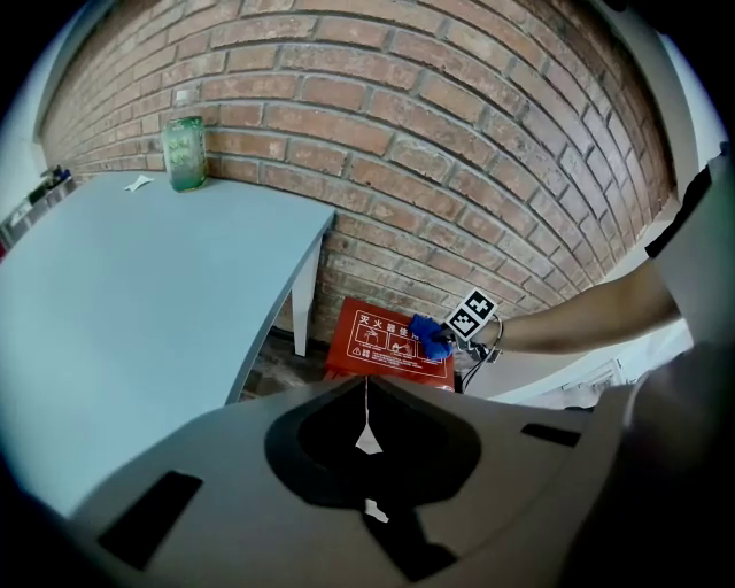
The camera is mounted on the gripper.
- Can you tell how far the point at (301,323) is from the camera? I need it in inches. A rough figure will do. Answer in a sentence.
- In camera coordinates, the point at (301,323) has a depth of 23 in.
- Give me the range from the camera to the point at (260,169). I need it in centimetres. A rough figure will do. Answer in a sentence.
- The distance from the camera to the point at (260,169) is 29 cm.
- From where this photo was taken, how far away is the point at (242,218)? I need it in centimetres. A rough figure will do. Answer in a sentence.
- The distance between the lens and the point at (242,218) is 23 cm.
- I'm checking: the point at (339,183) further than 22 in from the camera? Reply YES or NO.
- NO
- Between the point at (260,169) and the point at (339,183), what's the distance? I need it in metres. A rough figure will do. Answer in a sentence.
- Between the point at (260,169) and the point at (339,183), the distance is 0.18 m.
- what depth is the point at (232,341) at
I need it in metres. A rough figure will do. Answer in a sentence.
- From the viewpoint of this photo, the point at (232,341) is 0.13 m away.
